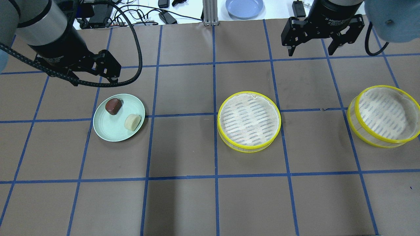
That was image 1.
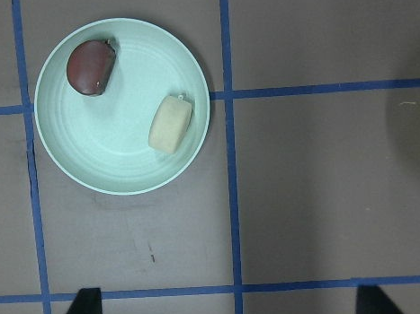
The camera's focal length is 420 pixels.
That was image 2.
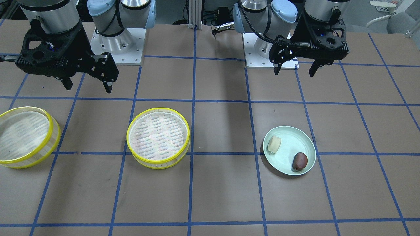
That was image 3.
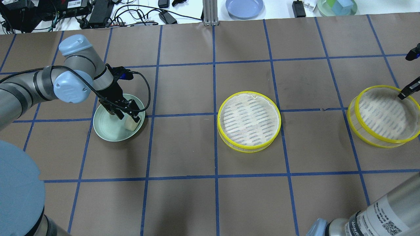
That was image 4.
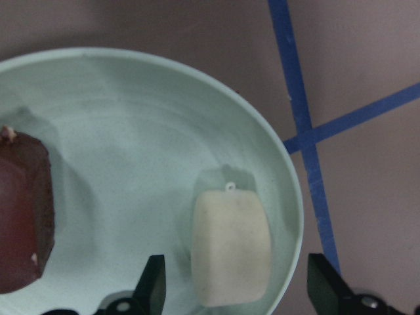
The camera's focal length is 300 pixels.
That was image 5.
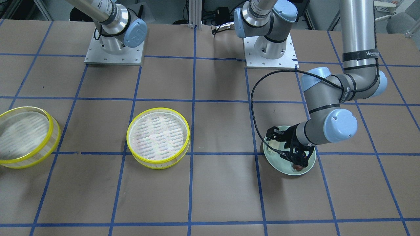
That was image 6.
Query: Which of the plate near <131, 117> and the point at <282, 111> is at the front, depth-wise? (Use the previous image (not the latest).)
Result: the plate near <131, 117>
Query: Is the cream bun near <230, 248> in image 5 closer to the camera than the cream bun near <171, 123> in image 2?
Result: yes
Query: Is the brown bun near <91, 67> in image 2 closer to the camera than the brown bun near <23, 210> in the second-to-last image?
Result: no
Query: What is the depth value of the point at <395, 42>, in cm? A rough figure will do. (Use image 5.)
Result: around 17 cm
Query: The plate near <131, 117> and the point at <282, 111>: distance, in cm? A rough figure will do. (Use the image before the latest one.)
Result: around 8 cm
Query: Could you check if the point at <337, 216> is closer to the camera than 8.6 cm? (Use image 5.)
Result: no
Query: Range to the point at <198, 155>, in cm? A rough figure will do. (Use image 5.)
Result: around 16 cm
